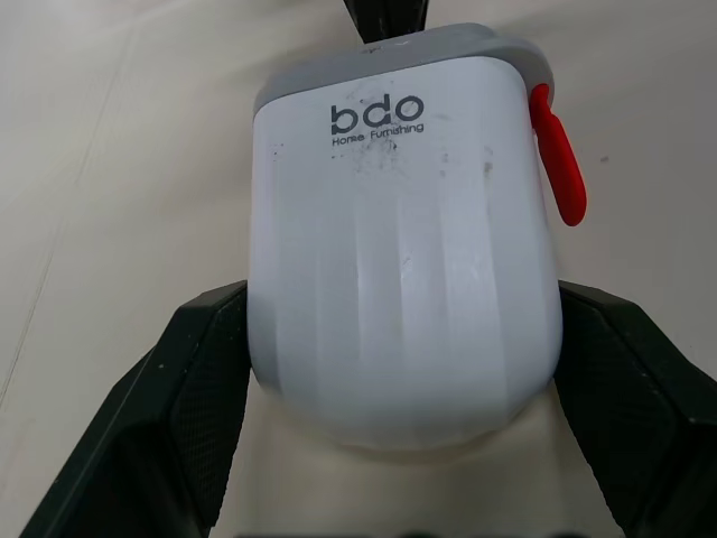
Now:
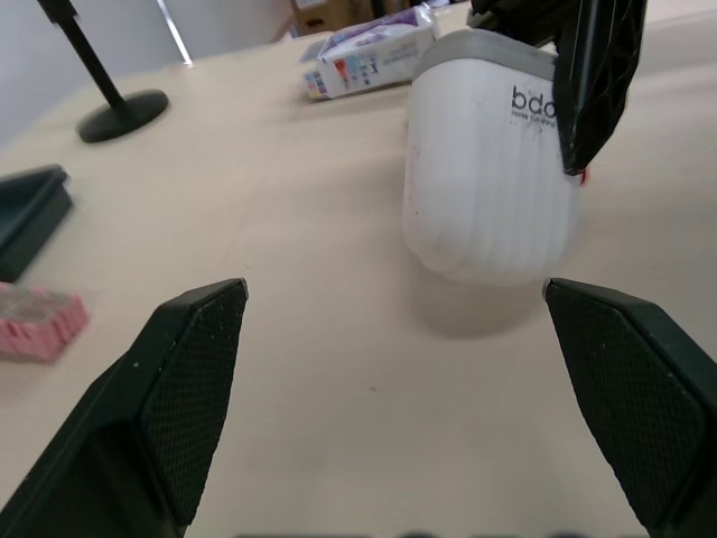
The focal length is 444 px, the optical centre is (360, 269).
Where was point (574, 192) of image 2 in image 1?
moved
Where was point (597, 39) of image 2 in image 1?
out of view
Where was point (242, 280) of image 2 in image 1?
on the gripper
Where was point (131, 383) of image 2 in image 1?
on the gripper
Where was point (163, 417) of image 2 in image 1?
on the gripper
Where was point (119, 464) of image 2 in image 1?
on the gripper
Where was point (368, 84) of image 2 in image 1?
out of view
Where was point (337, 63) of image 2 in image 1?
out of view
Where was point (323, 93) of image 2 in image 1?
out of view
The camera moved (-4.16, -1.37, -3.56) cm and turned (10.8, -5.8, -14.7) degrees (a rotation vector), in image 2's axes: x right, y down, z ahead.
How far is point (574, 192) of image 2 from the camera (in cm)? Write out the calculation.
Same point in image 1: it moved, so can't triangulate
Estimated depth ~ 17.1 cm
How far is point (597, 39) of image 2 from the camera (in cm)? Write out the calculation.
Same point in image 1: out of view, so can't triangulate
Estimated depth ~ 15.1 cm
